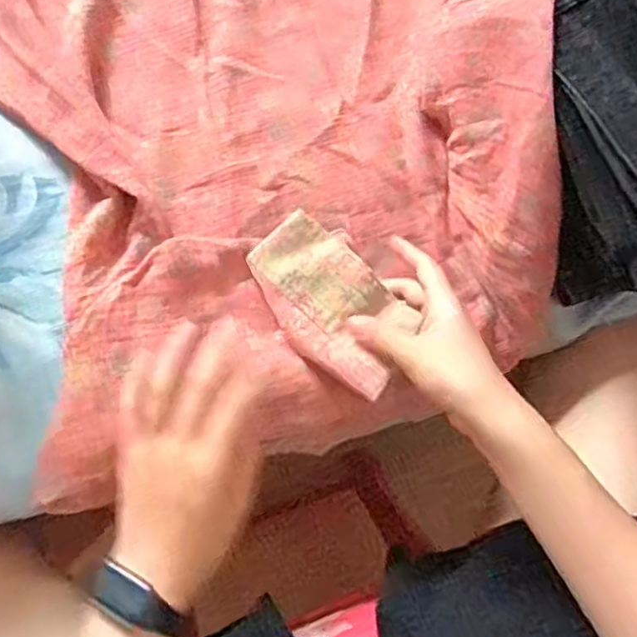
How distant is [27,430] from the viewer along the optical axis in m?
0.463

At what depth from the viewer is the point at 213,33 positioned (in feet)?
1.632

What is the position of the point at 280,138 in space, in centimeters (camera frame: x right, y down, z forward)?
(-3.1, -14.7, 49.6)

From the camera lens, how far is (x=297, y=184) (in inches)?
19.40

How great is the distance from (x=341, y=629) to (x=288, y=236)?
307mm

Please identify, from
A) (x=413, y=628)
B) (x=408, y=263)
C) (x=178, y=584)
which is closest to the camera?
(x=178, y=584)

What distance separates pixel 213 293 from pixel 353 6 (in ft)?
0.916

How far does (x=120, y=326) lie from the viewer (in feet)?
1.457

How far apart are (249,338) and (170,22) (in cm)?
27.4

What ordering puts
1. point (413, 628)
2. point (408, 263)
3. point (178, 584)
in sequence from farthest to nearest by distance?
point (413, 628) > point (408, 263) > point (178, 584)

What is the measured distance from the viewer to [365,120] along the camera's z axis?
0.503m

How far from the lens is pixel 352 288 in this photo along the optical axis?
1.527ft

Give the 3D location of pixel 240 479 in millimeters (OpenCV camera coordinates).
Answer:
(-48, 93, 396)

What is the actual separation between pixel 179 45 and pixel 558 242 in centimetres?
34.1

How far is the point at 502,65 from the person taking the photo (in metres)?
0.447

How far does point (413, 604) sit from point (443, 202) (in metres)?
0.313

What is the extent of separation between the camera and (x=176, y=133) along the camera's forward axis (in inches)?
19.04

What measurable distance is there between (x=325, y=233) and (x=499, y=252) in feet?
0.426

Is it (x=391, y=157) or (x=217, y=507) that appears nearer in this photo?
(x=217, y=507)

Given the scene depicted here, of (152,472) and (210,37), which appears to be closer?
(152,472)

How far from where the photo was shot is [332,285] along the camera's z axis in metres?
0.467

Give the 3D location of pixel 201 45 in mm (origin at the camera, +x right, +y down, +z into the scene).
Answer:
(-99, -230, 495)

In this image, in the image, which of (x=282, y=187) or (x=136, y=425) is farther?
(x=282, y=187)
